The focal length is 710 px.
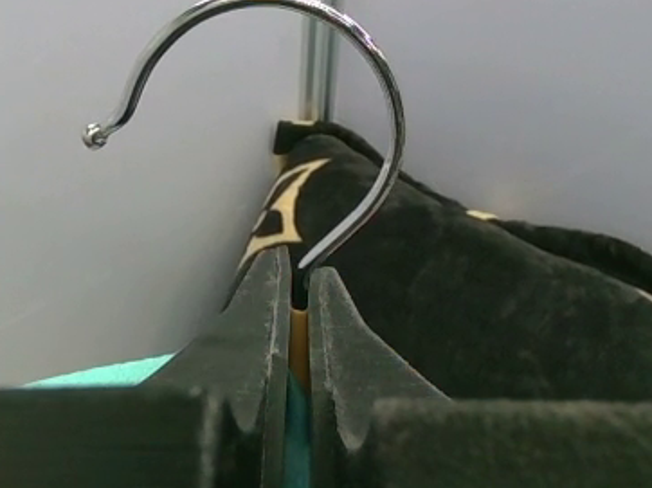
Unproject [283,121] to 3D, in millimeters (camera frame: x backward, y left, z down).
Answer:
(-768, 47, -135)

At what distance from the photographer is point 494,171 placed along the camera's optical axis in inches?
27.68

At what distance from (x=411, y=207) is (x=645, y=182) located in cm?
20.4

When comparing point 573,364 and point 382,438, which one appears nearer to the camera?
point 382,438

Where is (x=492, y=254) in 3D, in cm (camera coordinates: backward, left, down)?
(-58.1, -13.5, 0.8)

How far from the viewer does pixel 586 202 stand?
657 millimetres

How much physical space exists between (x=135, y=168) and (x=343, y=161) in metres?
0.207

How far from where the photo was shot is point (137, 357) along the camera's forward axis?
743mm

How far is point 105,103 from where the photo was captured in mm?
582

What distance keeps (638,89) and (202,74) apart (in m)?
0.388

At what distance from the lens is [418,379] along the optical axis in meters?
0.086

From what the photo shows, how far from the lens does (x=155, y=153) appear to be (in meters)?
0.650

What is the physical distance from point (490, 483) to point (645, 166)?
643 mm

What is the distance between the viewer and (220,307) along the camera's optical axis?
817 millimetres

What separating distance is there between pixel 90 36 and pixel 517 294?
1.286ft

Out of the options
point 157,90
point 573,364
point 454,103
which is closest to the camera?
point 573,364

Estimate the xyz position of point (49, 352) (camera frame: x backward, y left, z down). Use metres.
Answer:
(-0.643, 0.253, 0.098)

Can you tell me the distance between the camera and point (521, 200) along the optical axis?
697 millimetres

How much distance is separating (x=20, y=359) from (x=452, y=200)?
1.425ft

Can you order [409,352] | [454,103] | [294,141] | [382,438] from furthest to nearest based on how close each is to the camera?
[294,141] > [454,103] > [409,352] > [382,438]

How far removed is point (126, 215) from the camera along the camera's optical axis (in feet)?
2.138

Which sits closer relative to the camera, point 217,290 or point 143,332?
point 143,332
